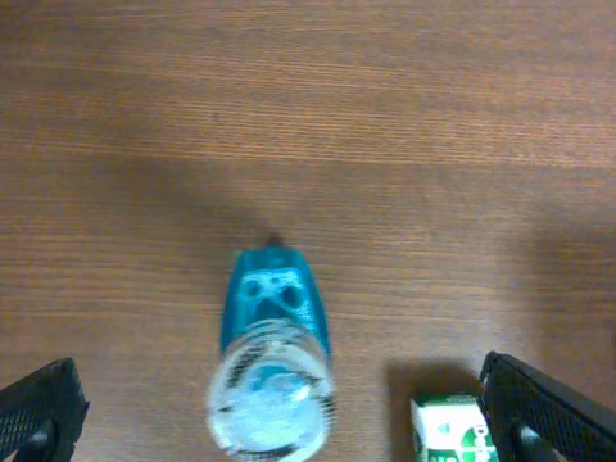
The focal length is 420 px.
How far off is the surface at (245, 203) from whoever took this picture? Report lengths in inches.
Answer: around 10.9 in
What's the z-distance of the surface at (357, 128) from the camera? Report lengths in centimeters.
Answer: around 28.5 cm
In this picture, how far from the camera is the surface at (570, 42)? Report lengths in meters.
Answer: around 0.298 m
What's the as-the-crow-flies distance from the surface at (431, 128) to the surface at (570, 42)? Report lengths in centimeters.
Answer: around 11.7 cm
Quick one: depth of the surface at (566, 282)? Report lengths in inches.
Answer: around 11.4 in
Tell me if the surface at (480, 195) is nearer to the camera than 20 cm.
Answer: nope
